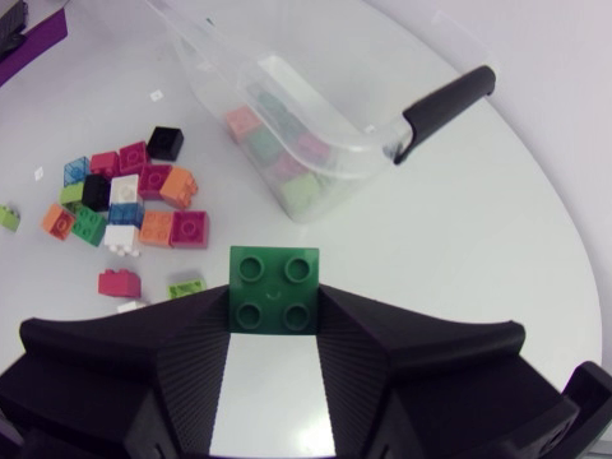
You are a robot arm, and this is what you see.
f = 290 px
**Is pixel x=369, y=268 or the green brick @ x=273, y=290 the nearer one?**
the green brick @ x=273, y=290

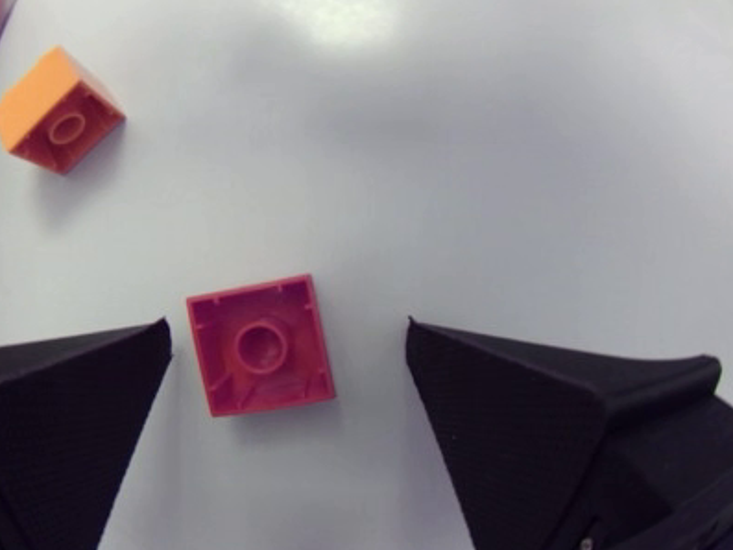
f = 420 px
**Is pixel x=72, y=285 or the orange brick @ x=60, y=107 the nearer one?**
the orange brick @ x=60, y=107

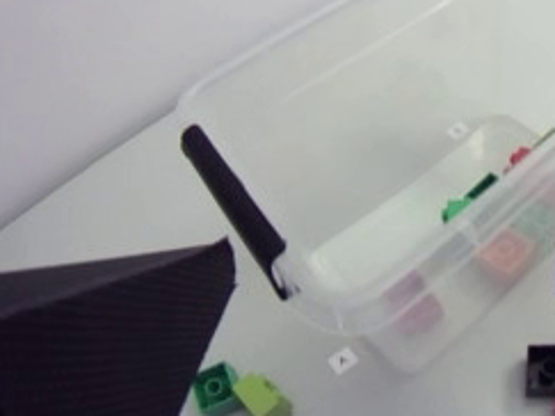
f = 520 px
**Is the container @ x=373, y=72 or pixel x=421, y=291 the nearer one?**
pixel x=421, y=291

